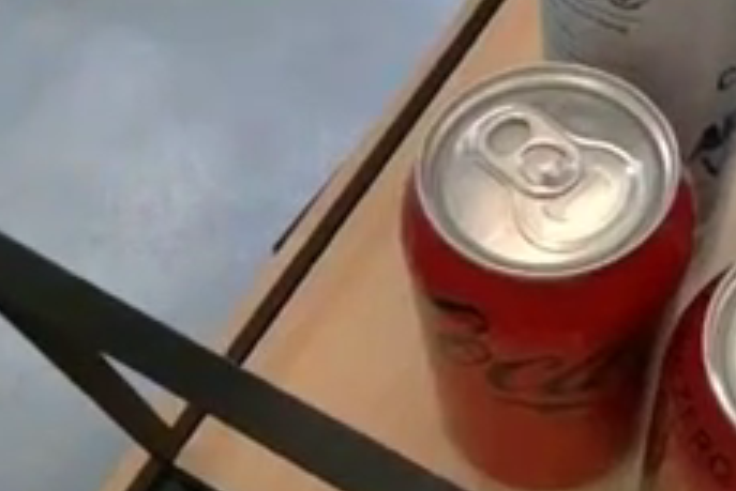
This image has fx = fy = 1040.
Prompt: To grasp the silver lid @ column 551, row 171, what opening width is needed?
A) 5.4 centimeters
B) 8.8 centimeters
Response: A) 5.4 centimeters

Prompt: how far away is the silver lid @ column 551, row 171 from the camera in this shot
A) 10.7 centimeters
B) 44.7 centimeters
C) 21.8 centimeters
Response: C) 21.8 centimeters

